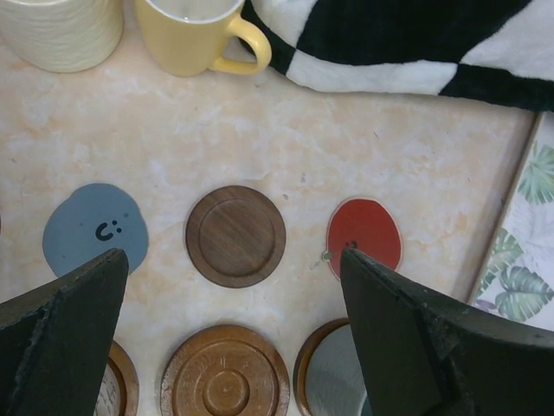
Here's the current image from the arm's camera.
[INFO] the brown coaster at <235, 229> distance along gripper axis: 0.118 m
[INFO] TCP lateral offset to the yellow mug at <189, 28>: left 0.029 m
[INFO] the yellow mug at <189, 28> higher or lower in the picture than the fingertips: higher
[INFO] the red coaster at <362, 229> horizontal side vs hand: right
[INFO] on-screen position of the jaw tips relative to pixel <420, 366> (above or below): above
